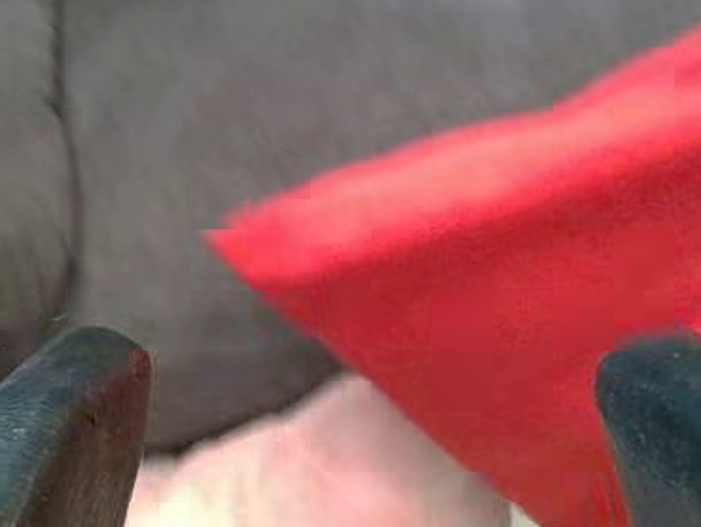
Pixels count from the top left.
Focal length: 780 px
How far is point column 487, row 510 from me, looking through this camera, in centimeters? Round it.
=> I'd estimate 58 centimeters.
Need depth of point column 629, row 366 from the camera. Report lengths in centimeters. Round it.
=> That's 10 centimeters.
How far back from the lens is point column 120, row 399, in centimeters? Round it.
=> Somewhere near 9 centimeters.
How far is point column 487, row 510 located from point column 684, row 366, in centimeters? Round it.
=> Just about 53 centimeters.
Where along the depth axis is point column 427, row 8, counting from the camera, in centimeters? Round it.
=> Somewhere near 51 centimeters.
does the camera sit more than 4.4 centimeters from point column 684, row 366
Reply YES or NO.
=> YES
